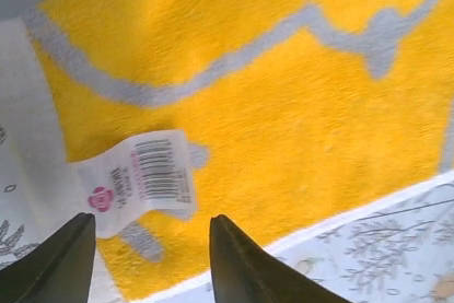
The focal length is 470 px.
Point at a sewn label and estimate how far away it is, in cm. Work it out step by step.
Location: (136, 178)
Endpoints: (86, 197), (189, 166)
Size in pixels = √((189 - 86)² + (197 - 166)²) = 108 px
True size ≈ 4.0 cm
Depth = focal length × true size / size in pixels = 470 × 4.0 / 108 = 17.4 cm
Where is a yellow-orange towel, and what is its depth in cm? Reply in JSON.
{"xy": [364, 45], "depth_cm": 17.9}
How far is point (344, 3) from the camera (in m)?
0.17
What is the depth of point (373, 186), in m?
0.20
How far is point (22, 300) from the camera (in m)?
0.08
